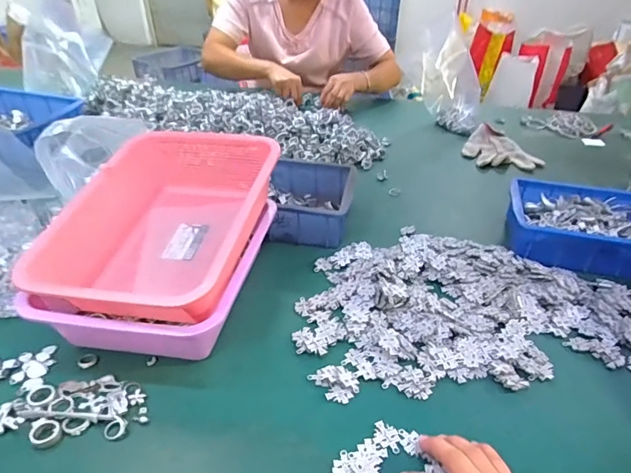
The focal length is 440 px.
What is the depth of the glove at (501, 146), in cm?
103.3
